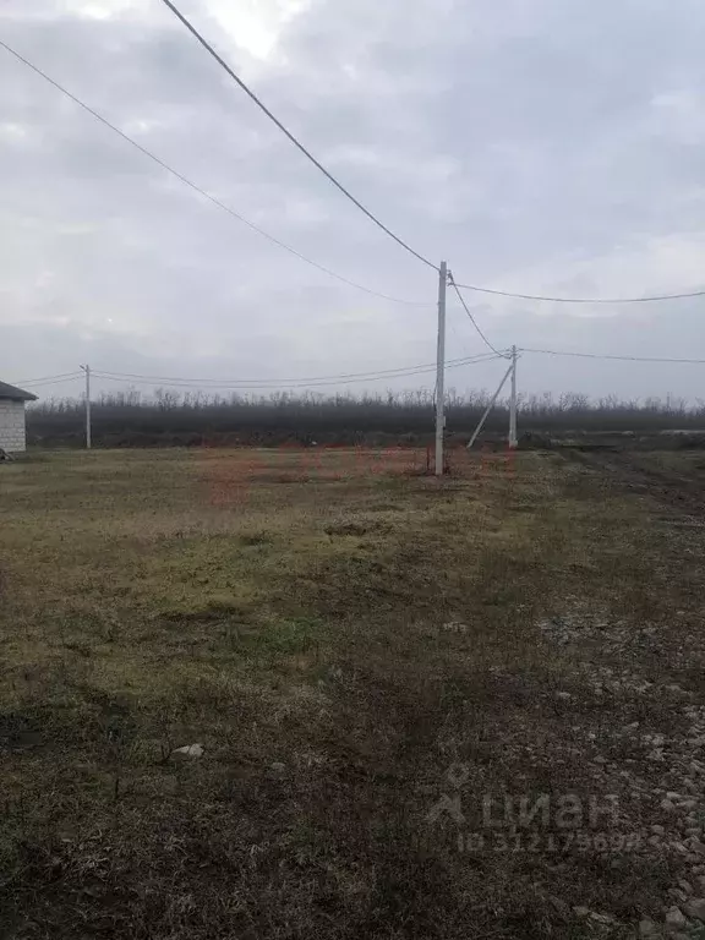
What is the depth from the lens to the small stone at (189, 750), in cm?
342.0
